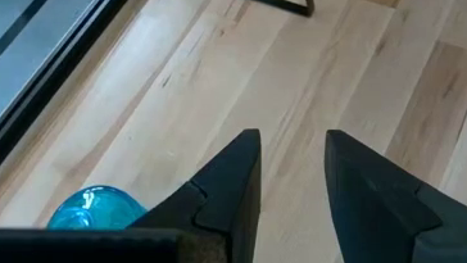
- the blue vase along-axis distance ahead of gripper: 122 millimetres
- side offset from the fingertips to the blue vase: left: 113 millimetres
